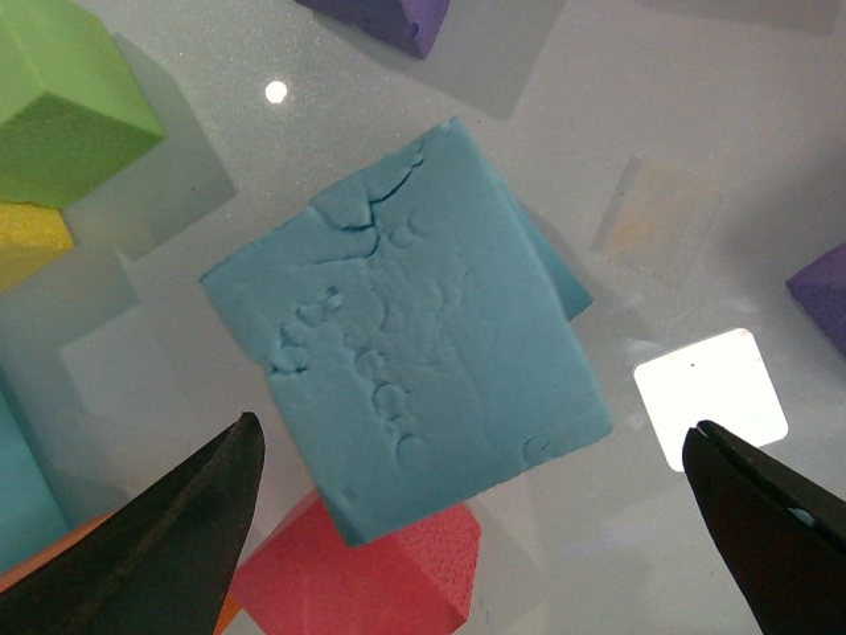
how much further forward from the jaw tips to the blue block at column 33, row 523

3.3 inches.

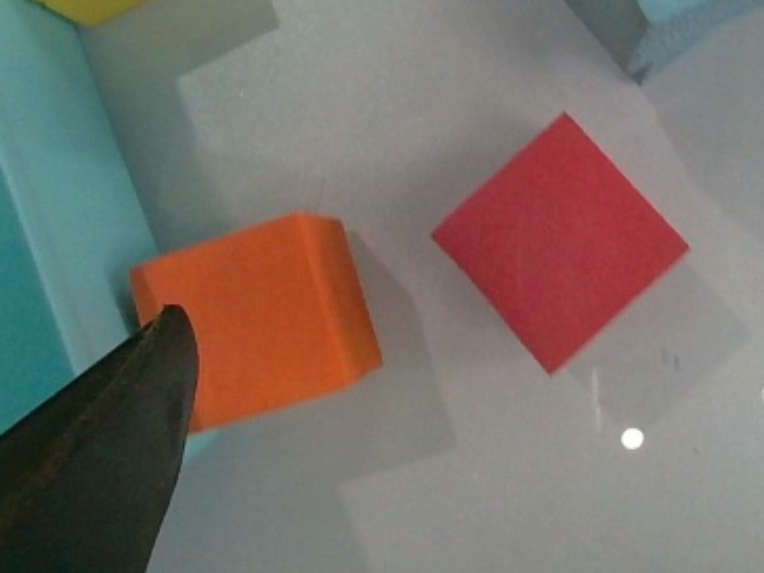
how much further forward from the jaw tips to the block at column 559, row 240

5.4 inches.

